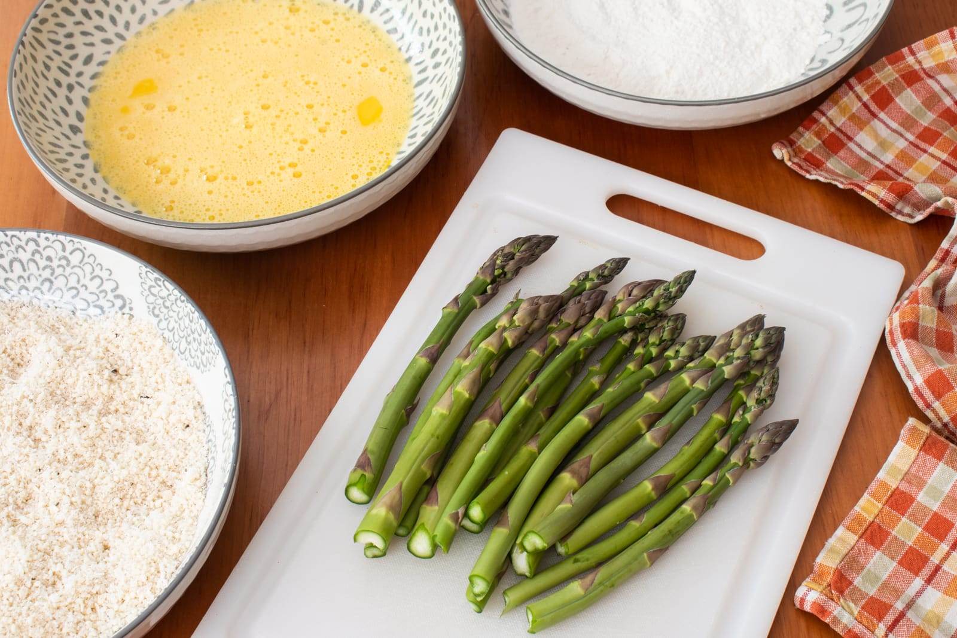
[INFO] the asparagus spear seen at column 588, row 336 estimated length: 17.4 cm
[INFO] estimated 3D distance, the asparagus spear seen at column 588, row 336 to the cutting board handle hole seen at column 685, row 226: 11.7 cm
[INFO] the asparagus spear seen at column 588, row 336 camera depth: 63.7 cm
[INFO] physical length of the cutting board handle hole seen at column 685, row 226: 8.6 cm
